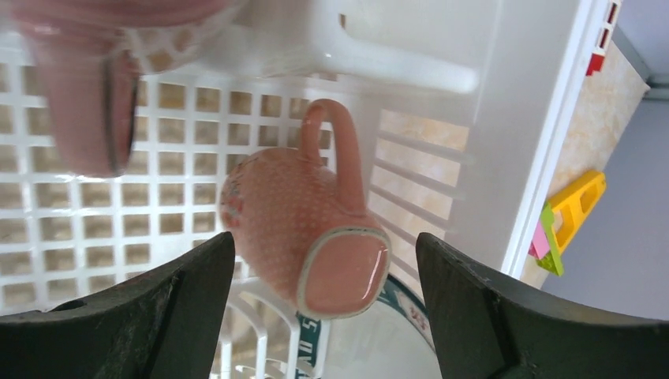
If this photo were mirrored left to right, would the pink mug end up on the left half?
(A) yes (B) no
(B)
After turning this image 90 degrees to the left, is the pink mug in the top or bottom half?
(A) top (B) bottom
(B)
